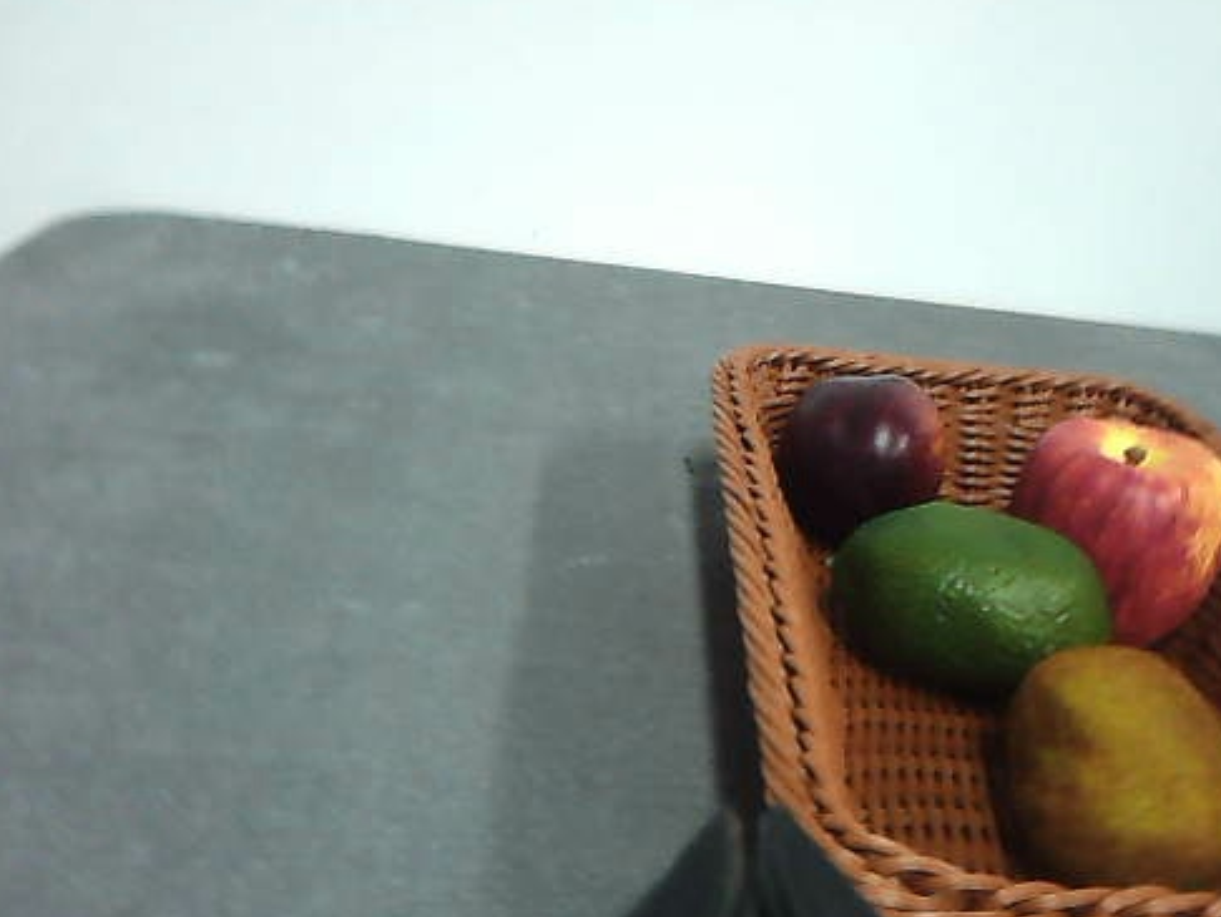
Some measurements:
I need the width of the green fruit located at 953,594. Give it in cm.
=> 5.4 centimetres
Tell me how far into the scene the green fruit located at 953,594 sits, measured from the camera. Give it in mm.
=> 325 millimetres
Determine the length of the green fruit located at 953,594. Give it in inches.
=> 3.2 inches
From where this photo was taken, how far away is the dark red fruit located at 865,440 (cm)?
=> 39.4 centimetres
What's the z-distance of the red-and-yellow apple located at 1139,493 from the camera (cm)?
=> 35.4 centimetres
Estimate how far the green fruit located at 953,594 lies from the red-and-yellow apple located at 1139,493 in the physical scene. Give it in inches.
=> 3.0 inches
